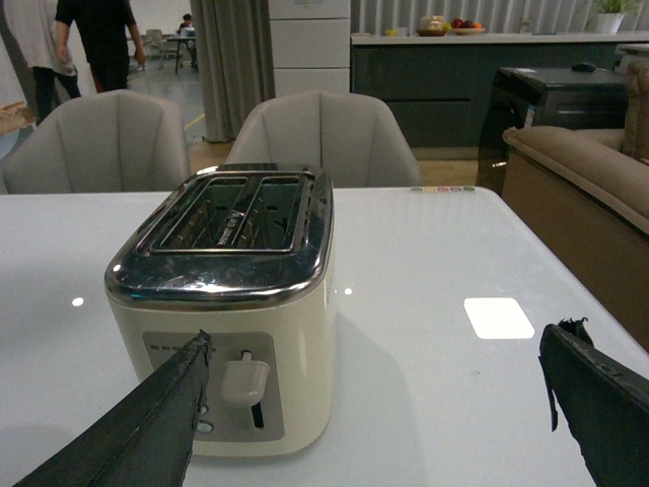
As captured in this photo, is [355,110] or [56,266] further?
[355,110]

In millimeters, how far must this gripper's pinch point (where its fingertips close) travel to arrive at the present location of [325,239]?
198

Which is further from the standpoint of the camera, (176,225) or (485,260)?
(485,260)

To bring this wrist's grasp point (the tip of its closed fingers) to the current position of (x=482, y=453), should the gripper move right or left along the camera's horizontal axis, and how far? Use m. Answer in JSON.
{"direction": "right", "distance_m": 0.130}

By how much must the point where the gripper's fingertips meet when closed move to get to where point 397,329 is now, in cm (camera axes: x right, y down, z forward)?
(7.8, 7.6, 39.0)

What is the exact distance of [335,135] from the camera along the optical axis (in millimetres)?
1022

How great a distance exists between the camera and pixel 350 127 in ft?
3.318

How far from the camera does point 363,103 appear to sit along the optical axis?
1.006 metres

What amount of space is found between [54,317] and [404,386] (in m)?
0.449

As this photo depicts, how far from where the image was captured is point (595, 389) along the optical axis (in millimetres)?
81

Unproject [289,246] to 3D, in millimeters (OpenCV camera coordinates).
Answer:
(-26, -2, 284)

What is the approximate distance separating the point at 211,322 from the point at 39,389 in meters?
0.312

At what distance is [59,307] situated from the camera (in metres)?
0.535

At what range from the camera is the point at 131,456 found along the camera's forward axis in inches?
2.65

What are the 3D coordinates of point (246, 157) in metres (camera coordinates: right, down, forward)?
(-0.188, -0.214, 0.955)

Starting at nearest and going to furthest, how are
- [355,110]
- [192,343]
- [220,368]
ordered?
[192,343] → [220,368] → [355,110]

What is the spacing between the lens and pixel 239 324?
0.244 m

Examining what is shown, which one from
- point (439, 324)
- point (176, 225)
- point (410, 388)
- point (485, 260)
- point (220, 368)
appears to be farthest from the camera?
point (485, 260)

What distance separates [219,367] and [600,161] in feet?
4.478

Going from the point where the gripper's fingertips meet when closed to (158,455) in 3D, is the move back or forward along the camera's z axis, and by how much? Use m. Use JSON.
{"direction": "back", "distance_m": 0.025}

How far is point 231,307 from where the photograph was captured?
0.240 m

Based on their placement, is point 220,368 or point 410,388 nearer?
point 220,368

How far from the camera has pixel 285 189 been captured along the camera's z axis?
0.411 metres

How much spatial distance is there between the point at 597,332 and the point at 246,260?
444mm

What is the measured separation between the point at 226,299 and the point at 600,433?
0.196 metres

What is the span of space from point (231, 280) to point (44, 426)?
11.52 inches

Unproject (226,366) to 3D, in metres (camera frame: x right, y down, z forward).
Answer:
(-0.061, 0.073, 0.248)
